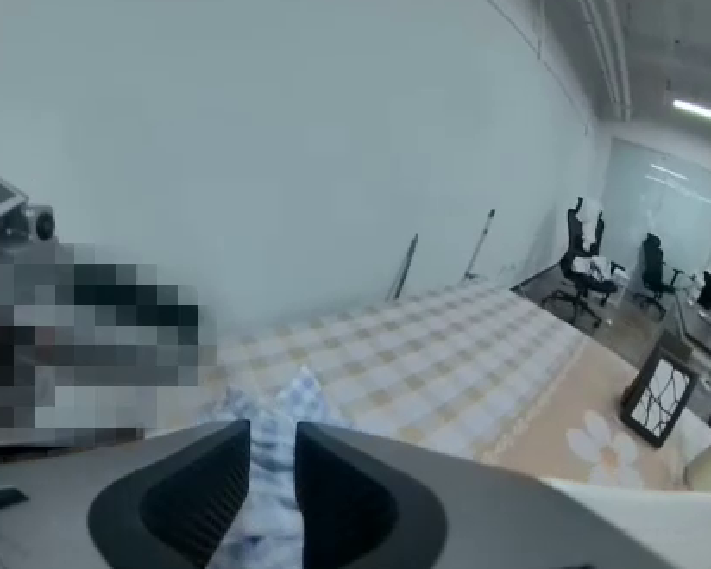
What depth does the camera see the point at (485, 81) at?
I'd estimate 125.8 cm.
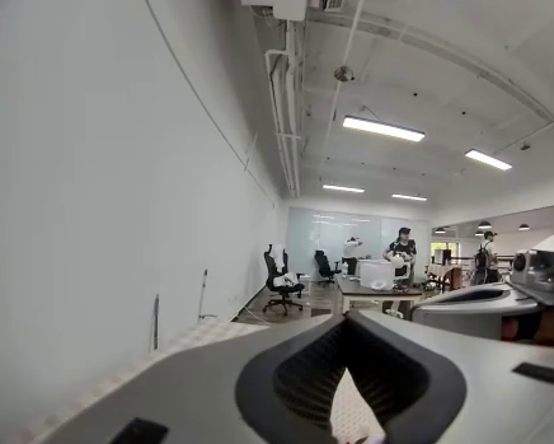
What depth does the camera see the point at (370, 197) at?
I'd estimate 511.4 cm.
